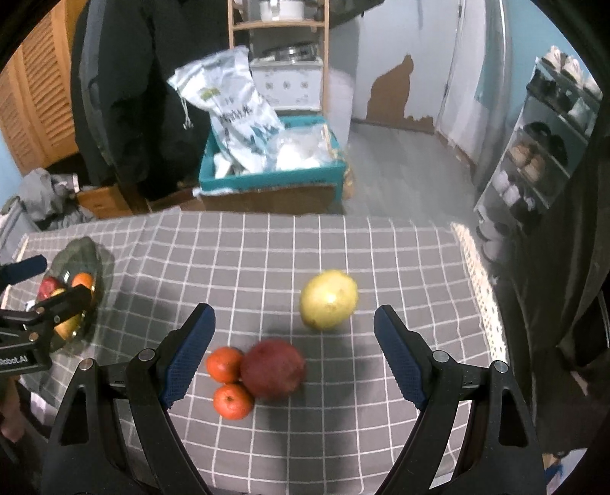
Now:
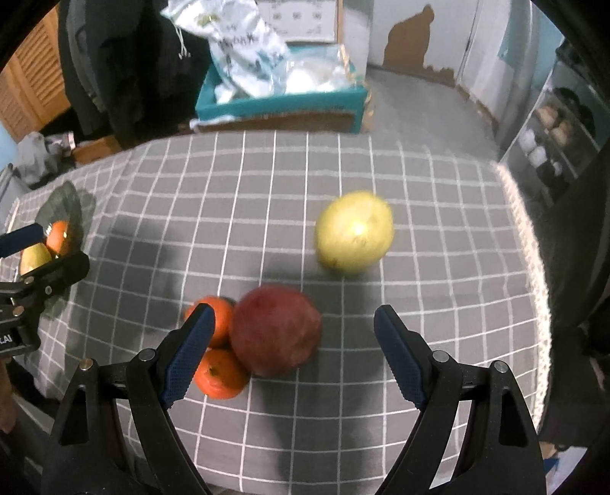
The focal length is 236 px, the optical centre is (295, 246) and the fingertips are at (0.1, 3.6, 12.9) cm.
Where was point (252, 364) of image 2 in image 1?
[258, 392]
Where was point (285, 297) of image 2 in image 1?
[280, 347]
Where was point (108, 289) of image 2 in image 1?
[135, 337]
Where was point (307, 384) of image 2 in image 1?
[297, 408]
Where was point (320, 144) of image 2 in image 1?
[304, 226]
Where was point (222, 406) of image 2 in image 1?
[234, 426]
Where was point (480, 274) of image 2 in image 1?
[434, 322]
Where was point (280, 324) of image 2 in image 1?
[276, 363]
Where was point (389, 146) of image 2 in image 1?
[360, 224]
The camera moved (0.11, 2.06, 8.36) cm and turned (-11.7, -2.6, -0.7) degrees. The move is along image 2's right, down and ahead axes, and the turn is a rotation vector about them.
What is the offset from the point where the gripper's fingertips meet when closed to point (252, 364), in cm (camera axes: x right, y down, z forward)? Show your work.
Same point in image 1: (258, 392)
Lens distortion: too large to triangulate
Depth by eye ≈ 14.5 cm
Right of the camera ≈ -2.9 cm
Down from the camera ≈ 8.1 cm
Offset = (right, down, depth) − fingertips = (-2.9, 8.1, 14.5) − (0.1, 3.6, 12.9) = (-3.0, 4.5, 1.6) cm
Between the fingers? no
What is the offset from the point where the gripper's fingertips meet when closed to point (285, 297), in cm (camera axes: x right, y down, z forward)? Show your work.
Same point in image 1: (280, 347)
Lens distortion: small
Corrected for the turn = (280, 347) rotated by (11.7, 2.6, 0.7) degrees = (290, 294)
Disparity in x = 290 − 285 = 5 px, too small to triangulate
Depth by eye ≈ 16.2 cm
Right of the camera = (x − centre x) × depth / focal length = (285 − 295) × 16.2 / 236 = -0.7 cm
Down from the camera = (y − centre y) × depth / focal length = (297 − 246) × 16.2 / 236 = 3.5 cm
Offset = (right, down, depth) − fingertips = (-0.7, 3.5, 16.2) − (0.1, 3.6, 12.9) = (-0.8, -0.1, 3.3) cm
Between the fingers? no
